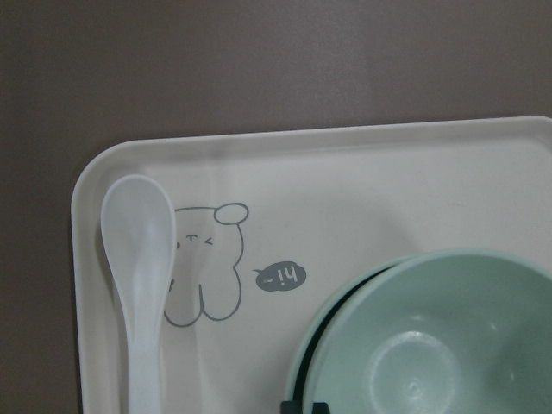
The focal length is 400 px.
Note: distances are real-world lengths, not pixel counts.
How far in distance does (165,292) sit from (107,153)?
0.08 metres

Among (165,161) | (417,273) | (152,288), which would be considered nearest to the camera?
(417,273)

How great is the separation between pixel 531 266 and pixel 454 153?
0.308 ft

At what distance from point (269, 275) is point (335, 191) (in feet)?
0.20

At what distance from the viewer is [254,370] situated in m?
0.21

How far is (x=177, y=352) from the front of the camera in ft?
0.68

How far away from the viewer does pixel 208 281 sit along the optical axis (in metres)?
0.22

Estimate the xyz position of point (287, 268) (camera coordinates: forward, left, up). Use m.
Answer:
(0.224, -0.006, -0.033)

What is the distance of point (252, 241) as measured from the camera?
0.22 metres

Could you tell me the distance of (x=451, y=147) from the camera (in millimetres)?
250

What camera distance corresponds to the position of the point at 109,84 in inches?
8.76

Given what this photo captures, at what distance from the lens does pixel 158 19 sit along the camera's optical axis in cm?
23.2

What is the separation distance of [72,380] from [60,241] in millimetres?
71

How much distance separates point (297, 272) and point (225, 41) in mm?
141

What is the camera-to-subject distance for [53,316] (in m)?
0.20

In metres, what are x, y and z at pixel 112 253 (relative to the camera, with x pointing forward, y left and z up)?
(0.196, 0.080, -0.021)

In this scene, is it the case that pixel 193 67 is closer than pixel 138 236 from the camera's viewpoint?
No

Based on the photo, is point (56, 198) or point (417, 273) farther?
point (56, 198)

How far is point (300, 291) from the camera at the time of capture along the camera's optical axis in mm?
223

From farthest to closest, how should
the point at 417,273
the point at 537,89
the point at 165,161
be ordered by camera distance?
the point at 537,89 → the point at 165,161 → the point at 417,273

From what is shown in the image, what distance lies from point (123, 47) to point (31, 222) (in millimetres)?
108

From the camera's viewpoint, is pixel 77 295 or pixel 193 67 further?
pixel 193 67

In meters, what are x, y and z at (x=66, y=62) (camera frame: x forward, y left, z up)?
(0.220, 0.115, 0.081)
